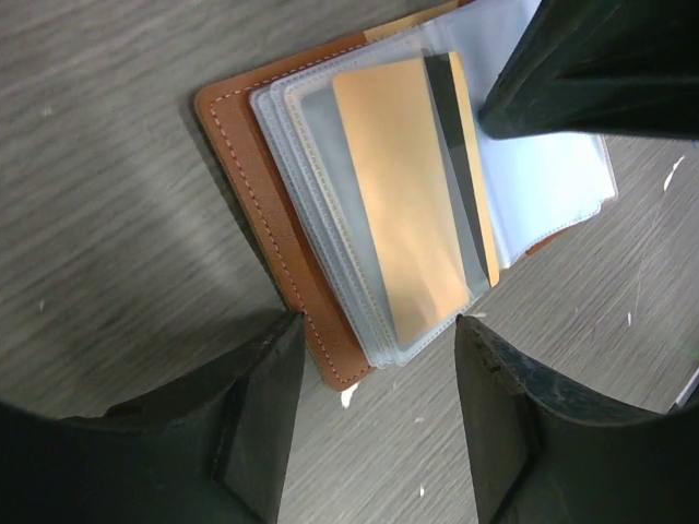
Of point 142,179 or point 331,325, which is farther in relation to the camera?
point 331,325

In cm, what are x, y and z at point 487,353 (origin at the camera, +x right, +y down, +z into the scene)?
(3.0, 2.0, 10.2)

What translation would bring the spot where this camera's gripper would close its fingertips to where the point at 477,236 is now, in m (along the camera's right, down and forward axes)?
(0.037, -0.028, 0.016)

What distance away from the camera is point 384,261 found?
0.485 feet

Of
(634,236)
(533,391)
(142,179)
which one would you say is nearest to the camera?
(533,391)

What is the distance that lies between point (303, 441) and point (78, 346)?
0.076 meters

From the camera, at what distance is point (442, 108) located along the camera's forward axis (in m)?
0.152

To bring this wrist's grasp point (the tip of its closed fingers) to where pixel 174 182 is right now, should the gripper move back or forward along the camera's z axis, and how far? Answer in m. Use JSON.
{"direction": "back", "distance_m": 0.019}

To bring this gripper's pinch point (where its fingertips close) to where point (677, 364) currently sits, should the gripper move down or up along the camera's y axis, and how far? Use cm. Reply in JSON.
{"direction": "down", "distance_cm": 5.0}

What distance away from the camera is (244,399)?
0.086 metres

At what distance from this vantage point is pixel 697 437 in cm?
3.6

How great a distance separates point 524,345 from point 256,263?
0.135 m

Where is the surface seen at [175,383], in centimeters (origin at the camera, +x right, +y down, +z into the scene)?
(-3.2, 2.3, 9.0)

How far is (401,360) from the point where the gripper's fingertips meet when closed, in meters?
0.020

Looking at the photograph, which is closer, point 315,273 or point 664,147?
point 315,273

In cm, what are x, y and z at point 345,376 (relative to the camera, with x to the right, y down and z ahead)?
(-0.1, 3.9, 16.2)

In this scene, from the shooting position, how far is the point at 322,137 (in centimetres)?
13.4

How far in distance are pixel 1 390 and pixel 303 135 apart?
97mm

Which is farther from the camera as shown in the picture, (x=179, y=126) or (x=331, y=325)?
(x=331, y=325)

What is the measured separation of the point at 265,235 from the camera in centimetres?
14.1

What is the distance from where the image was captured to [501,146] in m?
0.167

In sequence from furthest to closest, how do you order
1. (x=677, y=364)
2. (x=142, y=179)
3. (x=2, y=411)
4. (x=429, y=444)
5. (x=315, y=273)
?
(x=677, y=364) > (x=429, y=444) > (x=315, y=273) > (x=142, y=179) > (x=2, y=411)

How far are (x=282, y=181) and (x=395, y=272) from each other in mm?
45

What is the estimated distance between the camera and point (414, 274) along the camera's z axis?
0.504 feet

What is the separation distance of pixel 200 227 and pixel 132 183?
2.0cm

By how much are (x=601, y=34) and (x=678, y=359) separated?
268 millimetres

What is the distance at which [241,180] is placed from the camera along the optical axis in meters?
0.136
